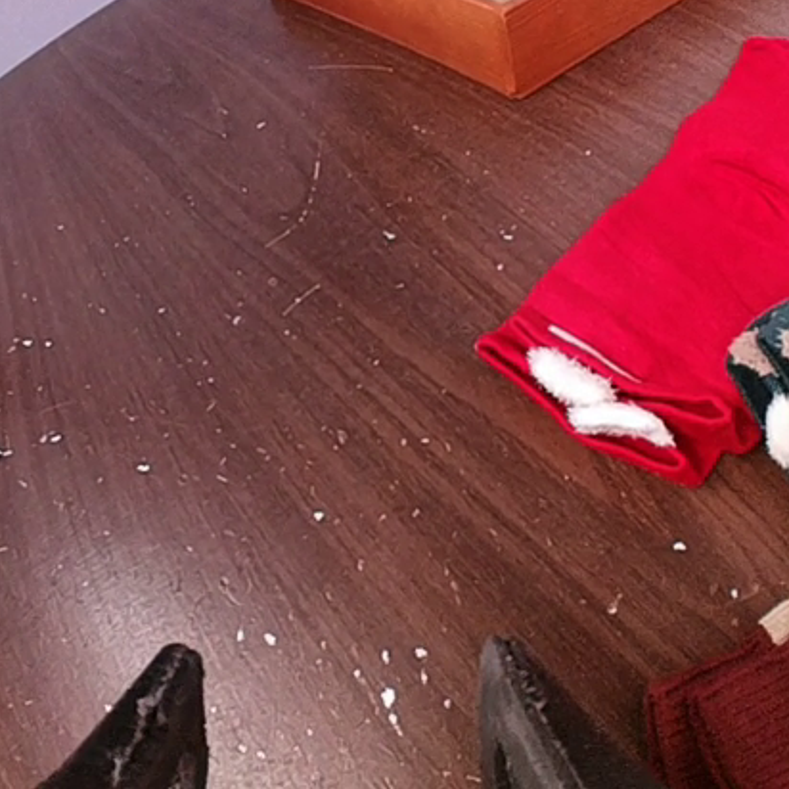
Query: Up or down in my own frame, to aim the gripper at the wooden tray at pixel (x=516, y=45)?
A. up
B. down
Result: A.
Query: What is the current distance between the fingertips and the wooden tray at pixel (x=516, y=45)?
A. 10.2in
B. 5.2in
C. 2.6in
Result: A.
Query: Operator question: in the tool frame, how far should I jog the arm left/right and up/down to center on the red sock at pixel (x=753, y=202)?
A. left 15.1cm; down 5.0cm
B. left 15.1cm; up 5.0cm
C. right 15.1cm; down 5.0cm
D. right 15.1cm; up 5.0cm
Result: D.
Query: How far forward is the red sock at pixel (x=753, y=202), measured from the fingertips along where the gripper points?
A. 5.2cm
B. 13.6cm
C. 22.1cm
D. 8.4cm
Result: B.
